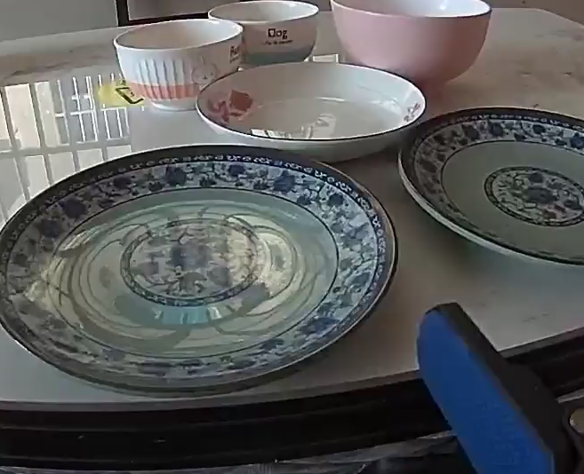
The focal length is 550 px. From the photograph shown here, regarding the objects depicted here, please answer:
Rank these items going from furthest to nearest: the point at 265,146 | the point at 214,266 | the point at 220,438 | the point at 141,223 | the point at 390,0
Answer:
the point at 390,0 → the point at 265,146 → the point at 141,223 → the point at 214,266 → the point at 220,438

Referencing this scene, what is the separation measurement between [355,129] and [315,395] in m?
0.254

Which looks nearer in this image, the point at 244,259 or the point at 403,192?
the point at 244,259

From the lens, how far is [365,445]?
22.2 cm

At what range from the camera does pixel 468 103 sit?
0.460 m

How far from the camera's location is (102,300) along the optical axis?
24.0 centimetres

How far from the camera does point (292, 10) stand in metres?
0.549

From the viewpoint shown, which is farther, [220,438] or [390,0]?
[390,0]

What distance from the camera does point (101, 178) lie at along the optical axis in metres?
0.311

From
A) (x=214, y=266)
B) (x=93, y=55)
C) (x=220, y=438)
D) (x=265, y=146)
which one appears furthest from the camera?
(x=93, y=55)

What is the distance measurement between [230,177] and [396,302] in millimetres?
130

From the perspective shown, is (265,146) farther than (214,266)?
Yes

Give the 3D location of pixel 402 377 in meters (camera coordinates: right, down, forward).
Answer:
(0.046, 0.058, 0.217)

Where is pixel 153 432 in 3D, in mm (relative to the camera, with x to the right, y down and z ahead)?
(-52, 80, 204)

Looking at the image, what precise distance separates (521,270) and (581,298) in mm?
37

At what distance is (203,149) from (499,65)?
394mm

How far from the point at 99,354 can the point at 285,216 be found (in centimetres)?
13.3

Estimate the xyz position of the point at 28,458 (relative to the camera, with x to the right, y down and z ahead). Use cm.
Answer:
(-10.5, 9.9, 19.8)

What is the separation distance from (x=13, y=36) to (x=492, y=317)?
1344 mm

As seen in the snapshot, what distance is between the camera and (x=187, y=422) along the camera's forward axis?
205 mm

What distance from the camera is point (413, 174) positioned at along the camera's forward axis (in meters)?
0.312

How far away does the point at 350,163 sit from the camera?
0.364 meters

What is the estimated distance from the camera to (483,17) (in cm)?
41.1
